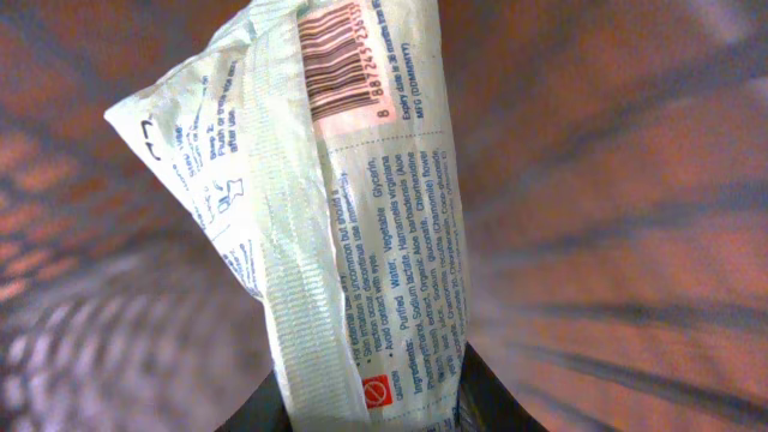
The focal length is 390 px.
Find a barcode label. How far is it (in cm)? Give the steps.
Pixel: (348, 84)
Edges: (305, 74), (381, 61)
Span in the image = √((381 - 305)² + (74 - 61)²) = 77 px
Physical span ≈ 1.6 cm
Distance from the camera = focal length × physical span / span in the image = 390 × 1.6 / 77 = 8.1 cm
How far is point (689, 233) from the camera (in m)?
0.344
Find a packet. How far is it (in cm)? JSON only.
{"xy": [289, 132], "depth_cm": 7.5}
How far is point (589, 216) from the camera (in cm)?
34.4
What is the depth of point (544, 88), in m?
0.366
